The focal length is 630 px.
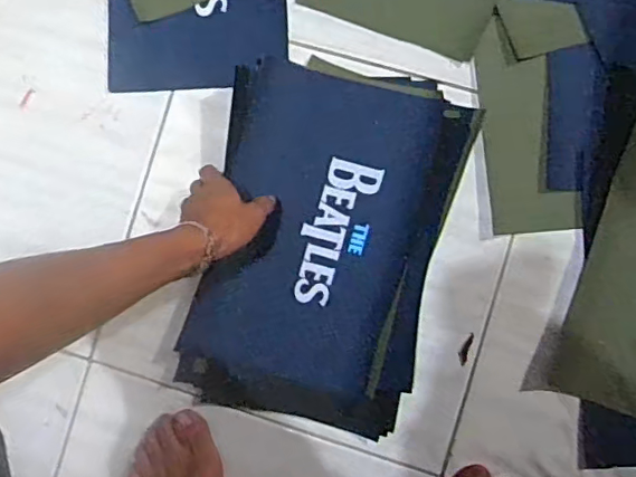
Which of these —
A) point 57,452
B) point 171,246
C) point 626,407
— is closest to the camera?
point 171,246

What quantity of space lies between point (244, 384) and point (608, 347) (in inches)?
15.20

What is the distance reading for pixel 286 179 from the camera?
67.3 cm

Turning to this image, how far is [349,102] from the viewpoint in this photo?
67.0 cm

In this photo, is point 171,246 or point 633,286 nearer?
point 171,246

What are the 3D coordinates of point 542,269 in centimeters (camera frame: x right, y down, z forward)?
(23.3, 3.2, 64.8)

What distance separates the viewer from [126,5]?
2.338ft

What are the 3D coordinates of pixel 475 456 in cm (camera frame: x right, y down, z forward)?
(16.4, 22.6, 65.0)

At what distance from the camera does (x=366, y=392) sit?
2.161ft

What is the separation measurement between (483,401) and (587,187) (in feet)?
0.815

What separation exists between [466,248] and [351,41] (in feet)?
0.854

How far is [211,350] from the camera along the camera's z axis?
67.5 cm

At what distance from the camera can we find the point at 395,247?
2.183ft

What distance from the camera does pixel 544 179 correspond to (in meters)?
0.676

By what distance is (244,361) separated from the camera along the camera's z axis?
2.218 ft

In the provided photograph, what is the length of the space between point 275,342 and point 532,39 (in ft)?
1.371

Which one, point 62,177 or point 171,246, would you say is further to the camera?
point 62,177

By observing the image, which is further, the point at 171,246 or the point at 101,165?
the point at 101,165

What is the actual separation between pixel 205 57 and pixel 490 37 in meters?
0.314

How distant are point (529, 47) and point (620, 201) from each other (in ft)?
0.612

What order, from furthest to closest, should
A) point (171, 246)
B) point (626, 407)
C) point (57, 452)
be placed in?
point (57, 452) → point (626, 407) → point (171, 246)

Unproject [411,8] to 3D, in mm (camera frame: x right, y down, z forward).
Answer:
(103, -252, 685)

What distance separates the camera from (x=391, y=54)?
0.688m
